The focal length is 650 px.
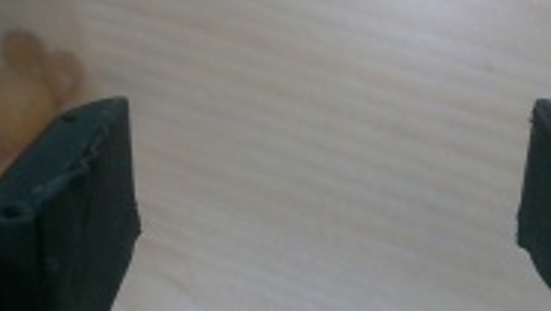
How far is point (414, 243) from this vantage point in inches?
8.12

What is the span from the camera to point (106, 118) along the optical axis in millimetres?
89

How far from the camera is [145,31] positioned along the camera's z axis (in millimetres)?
254

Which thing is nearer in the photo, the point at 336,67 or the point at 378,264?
the point at 378,264

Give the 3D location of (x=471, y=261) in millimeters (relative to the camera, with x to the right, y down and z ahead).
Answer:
(60, 32, 203)

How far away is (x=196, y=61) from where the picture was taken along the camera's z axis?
0.245m

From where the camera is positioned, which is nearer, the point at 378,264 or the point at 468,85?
the point at 378,264

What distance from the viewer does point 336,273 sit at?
7.97 inches

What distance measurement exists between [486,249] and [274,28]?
11.3cm

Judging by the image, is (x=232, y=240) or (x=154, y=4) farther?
(x=154, y=4)

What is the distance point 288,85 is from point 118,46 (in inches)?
2.71

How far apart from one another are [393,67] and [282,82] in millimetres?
42

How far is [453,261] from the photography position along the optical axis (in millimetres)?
203

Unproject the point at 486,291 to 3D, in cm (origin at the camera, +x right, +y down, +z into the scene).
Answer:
(6.3, 4.0, 19.8)

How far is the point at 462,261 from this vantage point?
0.203m

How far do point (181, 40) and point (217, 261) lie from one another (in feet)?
0.302

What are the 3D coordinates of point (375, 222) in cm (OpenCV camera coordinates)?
(3.2, 2.1, 21.0)

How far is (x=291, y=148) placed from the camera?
0.225 m

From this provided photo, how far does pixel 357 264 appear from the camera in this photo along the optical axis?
0.204 metres

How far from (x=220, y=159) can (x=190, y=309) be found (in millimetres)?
51

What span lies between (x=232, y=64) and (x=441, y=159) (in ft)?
0.276
